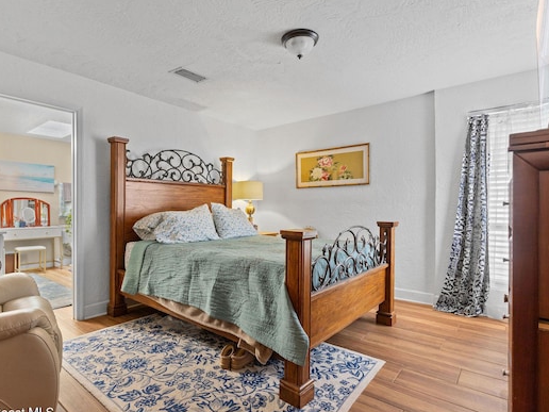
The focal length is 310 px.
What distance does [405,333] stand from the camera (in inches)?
111

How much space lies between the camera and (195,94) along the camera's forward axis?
3.49m

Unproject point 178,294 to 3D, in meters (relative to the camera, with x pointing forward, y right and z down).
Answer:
(2.39, -0.77, 0.70)

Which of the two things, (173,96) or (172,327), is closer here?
(172,327)

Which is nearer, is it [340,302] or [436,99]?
[340,302]

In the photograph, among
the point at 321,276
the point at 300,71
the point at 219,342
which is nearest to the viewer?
the point at 321,276

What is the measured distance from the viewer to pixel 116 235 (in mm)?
3062

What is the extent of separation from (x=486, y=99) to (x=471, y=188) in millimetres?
920

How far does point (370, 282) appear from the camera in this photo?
2.71m

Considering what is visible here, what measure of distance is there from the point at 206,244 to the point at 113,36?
1.86 m

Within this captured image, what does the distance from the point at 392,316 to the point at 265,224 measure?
2.55m

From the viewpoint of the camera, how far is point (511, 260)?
0.81 m

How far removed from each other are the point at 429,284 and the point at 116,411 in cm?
333

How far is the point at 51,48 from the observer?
2394 millimetres

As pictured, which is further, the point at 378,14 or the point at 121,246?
the point at 121,246

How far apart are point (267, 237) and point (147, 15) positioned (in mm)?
2392

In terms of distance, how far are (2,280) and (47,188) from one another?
4437 millimetres

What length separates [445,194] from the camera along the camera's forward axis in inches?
140

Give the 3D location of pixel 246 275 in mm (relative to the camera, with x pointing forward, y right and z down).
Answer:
(2013, -191, 451)

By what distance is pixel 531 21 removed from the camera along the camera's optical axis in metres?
2.30

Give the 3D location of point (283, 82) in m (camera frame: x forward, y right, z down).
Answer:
(3.22, 0.08, -1.28)

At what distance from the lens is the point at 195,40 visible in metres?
2.38

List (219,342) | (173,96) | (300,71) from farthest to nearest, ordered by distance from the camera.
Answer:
(173,96)
(300,71)
(219,342)
